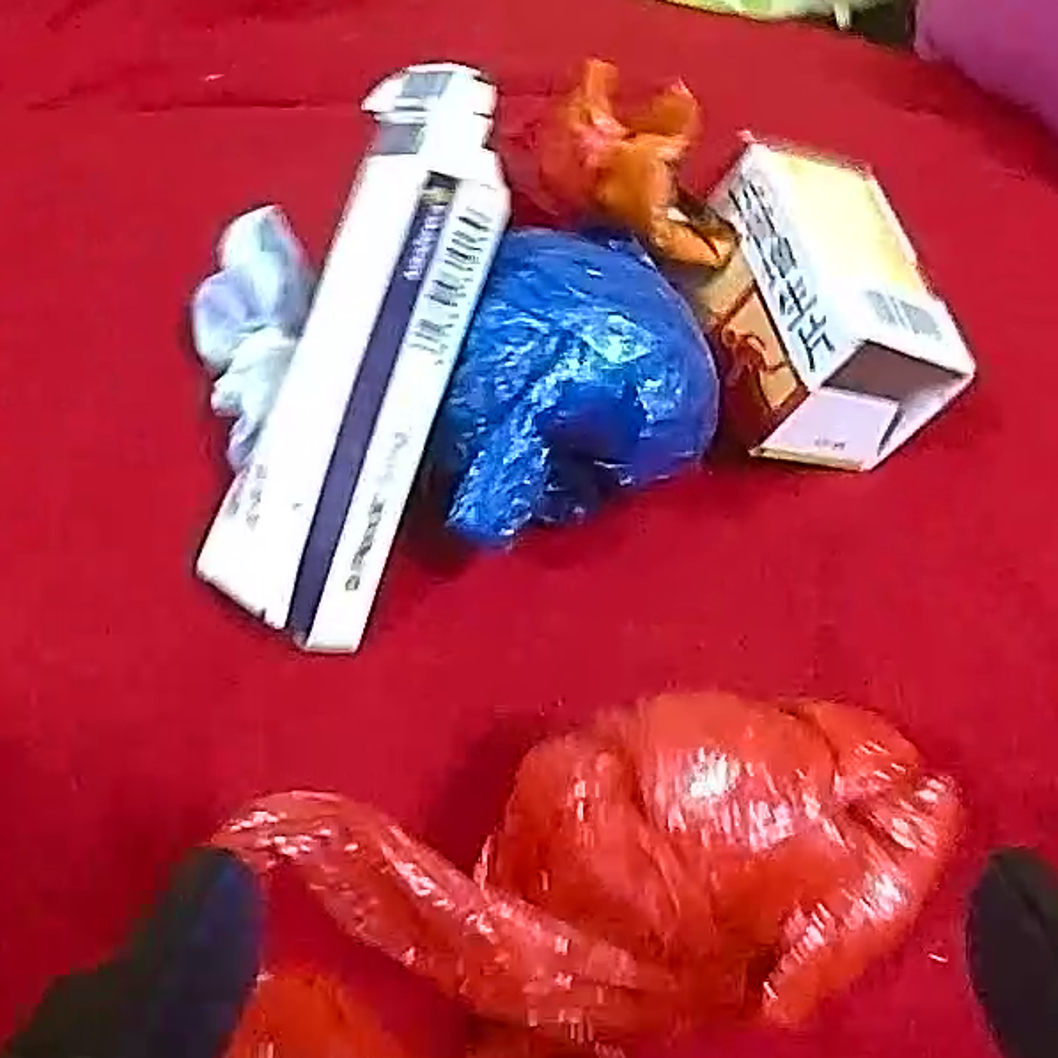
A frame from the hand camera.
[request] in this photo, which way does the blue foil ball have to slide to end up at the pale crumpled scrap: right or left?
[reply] left
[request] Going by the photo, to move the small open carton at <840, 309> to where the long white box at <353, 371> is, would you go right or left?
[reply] left
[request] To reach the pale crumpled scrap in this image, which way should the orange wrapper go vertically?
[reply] down
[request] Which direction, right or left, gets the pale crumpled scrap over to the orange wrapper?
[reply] right
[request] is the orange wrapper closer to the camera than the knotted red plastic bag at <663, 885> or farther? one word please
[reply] farther
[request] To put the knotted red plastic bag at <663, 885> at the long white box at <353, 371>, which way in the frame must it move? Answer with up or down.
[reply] up
